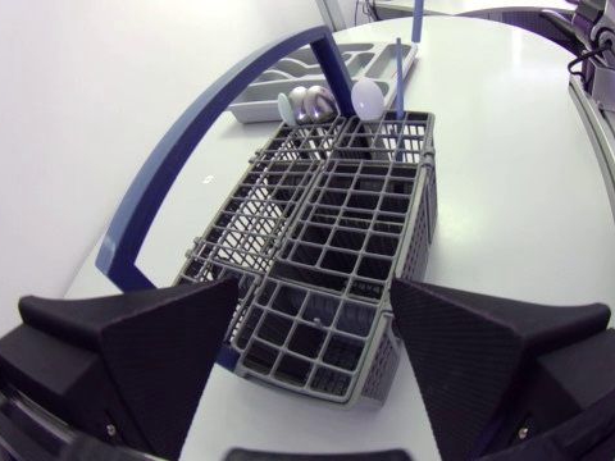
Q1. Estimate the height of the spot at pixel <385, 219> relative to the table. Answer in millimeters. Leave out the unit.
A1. 114

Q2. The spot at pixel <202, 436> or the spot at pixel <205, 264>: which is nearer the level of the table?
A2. spot at pixel <202, 436>

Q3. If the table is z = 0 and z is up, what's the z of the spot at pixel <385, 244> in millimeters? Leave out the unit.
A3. 113

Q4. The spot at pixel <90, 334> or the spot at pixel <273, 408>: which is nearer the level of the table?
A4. spot at pixel <273, 408>

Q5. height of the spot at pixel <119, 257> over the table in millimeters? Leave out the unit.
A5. 206

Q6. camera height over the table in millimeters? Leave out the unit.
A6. 251

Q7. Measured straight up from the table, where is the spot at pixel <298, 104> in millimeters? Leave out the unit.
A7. 141

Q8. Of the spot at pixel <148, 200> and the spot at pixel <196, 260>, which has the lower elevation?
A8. spot at pixel <196, 260>

